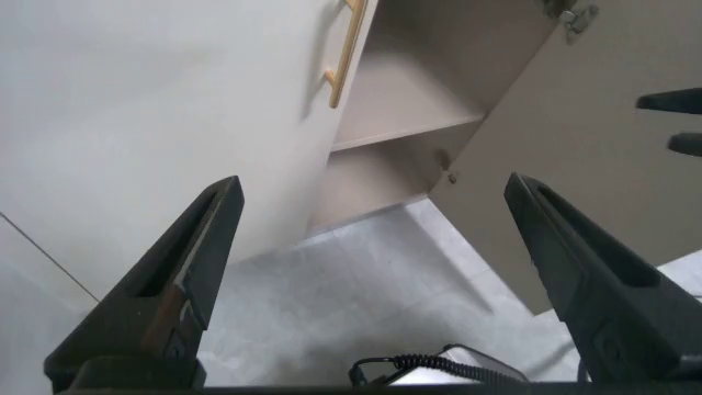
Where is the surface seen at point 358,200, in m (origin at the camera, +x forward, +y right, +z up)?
(0.871, 0.022, -0.002)

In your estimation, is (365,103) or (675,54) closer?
(675,54)

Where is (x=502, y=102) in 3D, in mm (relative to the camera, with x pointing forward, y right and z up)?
(691, 300, 189)

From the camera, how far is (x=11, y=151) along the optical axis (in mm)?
302

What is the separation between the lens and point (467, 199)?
845 mm

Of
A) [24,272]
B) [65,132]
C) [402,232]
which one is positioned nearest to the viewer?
[65,132]

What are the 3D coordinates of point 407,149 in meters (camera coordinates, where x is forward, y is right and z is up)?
(0.976, 0.160, 0.136)

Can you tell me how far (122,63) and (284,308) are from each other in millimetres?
653

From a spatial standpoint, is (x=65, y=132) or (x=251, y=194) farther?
(x=251, y=194)

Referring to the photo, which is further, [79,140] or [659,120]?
[659,120]

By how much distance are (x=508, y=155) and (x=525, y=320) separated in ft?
1.696

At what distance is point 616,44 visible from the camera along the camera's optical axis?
516 mm

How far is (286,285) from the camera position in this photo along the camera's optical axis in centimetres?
85.3

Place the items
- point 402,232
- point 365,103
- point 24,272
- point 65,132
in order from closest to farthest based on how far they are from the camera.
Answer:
point 65,132 < point 24,272 < point 365,103 < point 402,232

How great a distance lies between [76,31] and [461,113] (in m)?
0.637

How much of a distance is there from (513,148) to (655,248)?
28.5 centimetres

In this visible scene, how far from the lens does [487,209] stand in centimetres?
81.0

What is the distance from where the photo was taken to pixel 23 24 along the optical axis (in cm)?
23.6

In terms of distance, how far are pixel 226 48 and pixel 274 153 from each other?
181 millimetres

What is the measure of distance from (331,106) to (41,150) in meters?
0.290

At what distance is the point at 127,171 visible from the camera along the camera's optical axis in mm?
384

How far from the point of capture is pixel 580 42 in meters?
0.552

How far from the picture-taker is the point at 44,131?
30.1 centimetres
